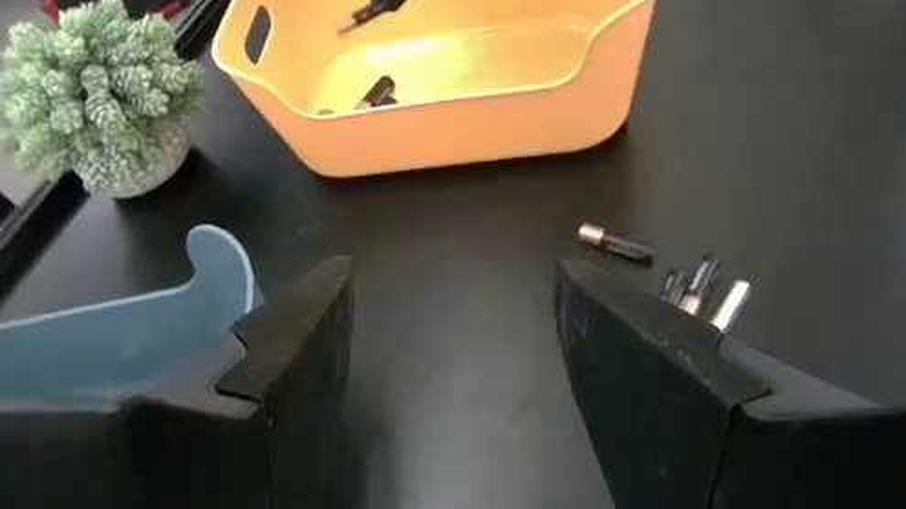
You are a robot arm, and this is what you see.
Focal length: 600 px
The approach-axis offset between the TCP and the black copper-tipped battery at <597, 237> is 237 mm.
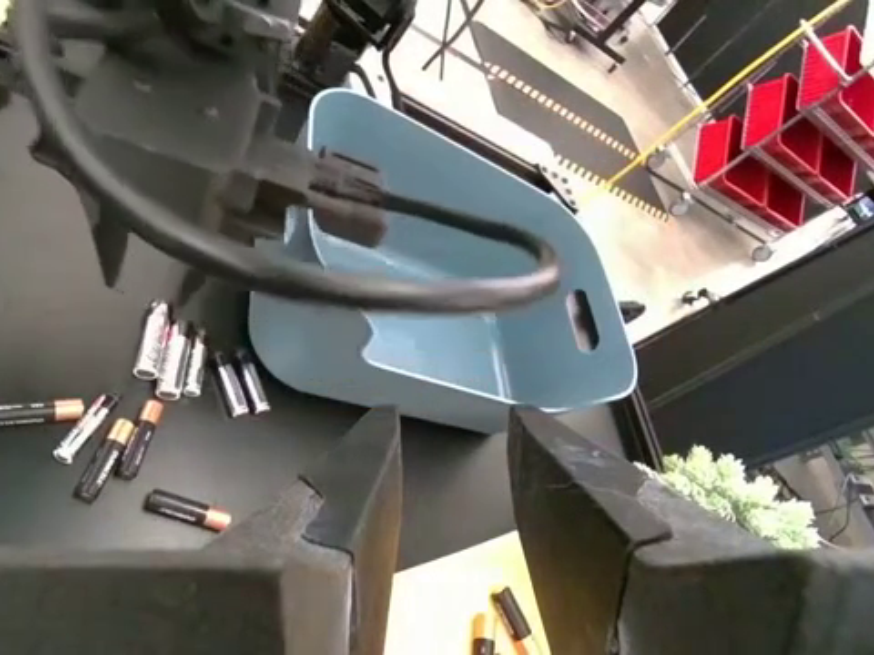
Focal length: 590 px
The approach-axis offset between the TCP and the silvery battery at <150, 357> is 216 mm.
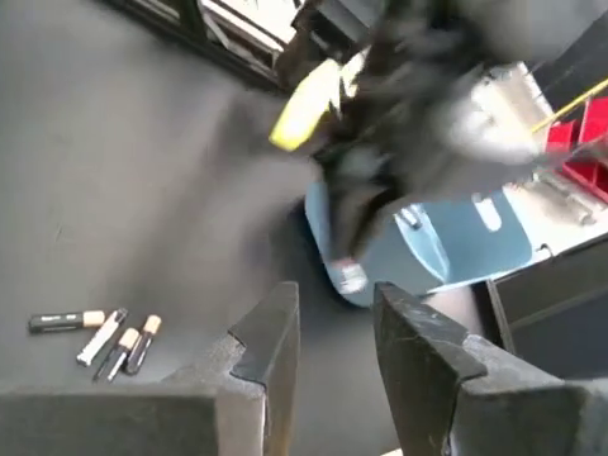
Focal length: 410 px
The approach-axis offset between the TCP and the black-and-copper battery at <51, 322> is 130 mm.
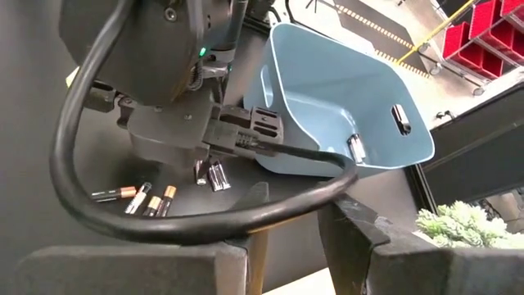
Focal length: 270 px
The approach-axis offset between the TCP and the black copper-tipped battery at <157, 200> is 143 mm.
